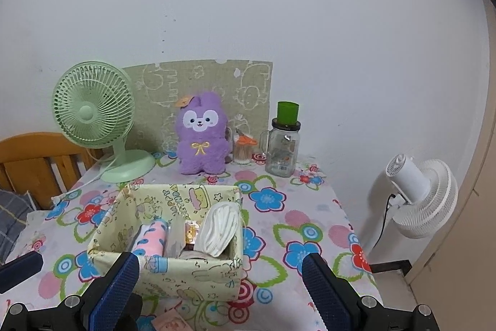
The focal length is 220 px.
(1) Determine the physical width of the purple plush toy. (Unit: inches) No need to be exact.
Solution: 5 inches.
(2) Which has the larger distance to the camera, the purple plush toy or the cloth at (294,216)?
Solution: The purple plush toy.
